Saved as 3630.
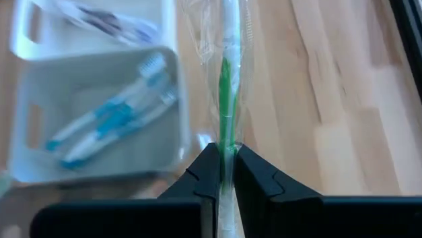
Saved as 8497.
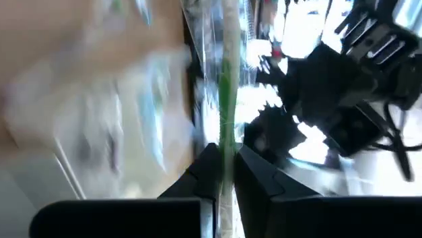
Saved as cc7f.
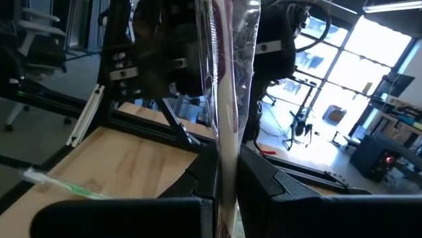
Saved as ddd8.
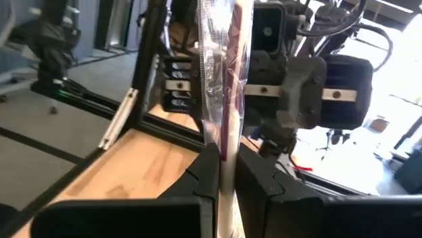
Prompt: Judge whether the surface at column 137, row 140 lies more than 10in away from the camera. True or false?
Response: True.

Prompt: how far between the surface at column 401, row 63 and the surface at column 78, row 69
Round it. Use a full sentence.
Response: From the surface at column 401, row 63 to the surface at column 78, row 69 it is 189in.

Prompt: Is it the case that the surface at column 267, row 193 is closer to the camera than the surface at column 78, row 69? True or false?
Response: True.

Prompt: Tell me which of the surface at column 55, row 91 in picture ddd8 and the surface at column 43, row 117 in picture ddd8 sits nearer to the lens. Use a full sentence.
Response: Of the two, the surface at column 55, row 91 in picture ddd8 and the surface at column 43, row 117 in picture ddd8, the one nearest the camera is the surface at column 55, row 91 in picture ddd8.

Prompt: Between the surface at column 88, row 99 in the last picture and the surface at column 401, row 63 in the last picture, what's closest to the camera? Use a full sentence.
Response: For the surface at column 88, row 99 in the last picture versus the surface at column 401, row 63 in the last picture, closer to the camera is the surface at column 88, row 99 in the last picture.

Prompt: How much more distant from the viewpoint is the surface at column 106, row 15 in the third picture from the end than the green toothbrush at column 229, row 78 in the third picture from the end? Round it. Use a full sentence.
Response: The range offset of the surface at column 106, row 15 in the third picture from the end beyond the green toothbrush at column 229, row 78 in the third picture from the end is 8in.

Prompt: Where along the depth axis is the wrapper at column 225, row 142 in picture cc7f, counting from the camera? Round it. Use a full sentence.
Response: The wrapper at column 225, row 142 in picture cc7f is at a depth of 3in.

